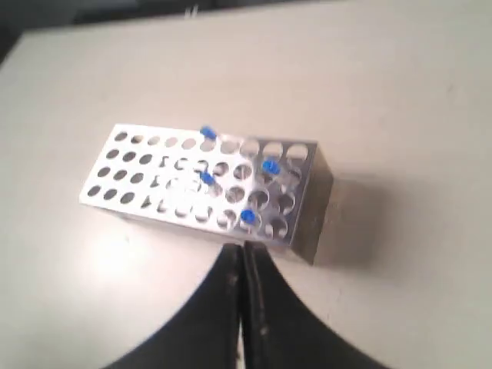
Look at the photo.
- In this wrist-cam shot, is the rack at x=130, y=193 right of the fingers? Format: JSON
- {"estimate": false}
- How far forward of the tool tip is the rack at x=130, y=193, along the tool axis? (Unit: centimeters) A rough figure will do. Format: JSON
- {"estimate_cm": 30}
